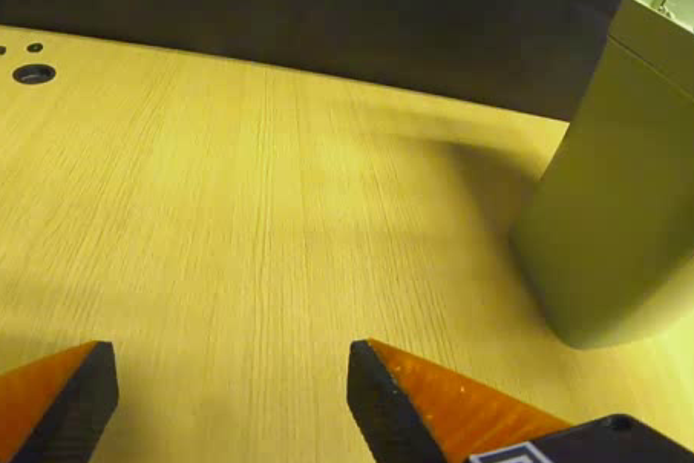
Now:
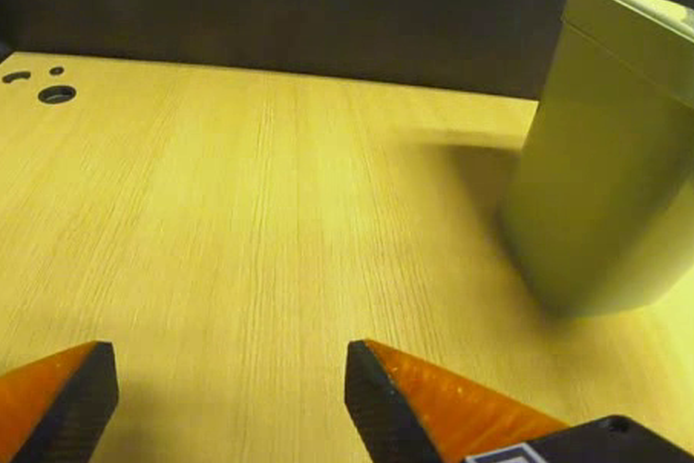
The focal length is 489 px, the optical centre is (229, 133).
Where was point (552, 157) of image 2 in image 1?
[581, 178]
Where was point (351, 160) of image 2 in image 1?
[357, 165]
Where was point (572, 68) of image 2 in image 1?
[611, 87]
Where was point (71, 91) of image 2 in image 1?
[50, 71]
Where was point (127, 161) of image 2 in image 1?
[111, 157]
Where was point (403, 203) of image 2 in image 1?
[415, 220]
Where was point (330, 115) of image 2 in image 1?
[333, 117]
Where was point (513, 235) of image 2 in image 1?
[530, 261]
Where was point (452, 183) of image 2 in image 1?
[462, 196]
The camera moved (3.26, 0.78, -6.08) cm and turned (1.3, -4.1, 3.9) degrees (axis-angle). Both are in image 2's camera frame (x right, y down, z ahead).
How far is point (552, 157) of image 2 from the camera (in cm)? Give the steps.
Match in image 1: (581, 178)
Lens distortion: too large to triangulate
Depth ≈ 35.0 cm
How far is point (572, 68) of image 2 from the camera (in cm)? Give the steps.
Match in image 1: (611, 87)
Lens distortion: too large to triangulate
Depth ≈ 31.9 cm
